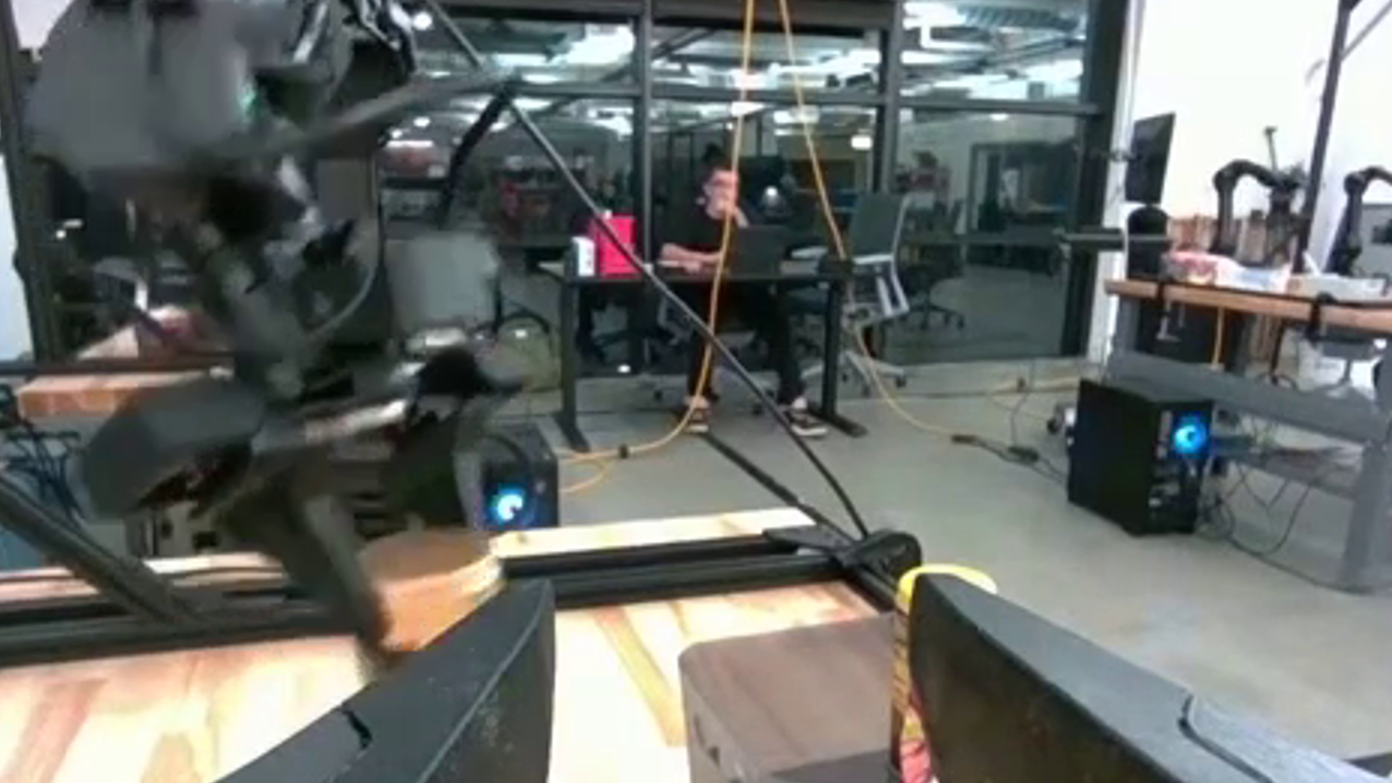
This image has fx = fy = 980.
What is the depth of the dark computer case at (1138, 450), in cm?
354.5
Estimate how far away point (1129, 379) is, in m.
3.65
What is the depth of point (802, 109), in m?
4.82
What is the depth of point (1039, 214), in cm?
531.2
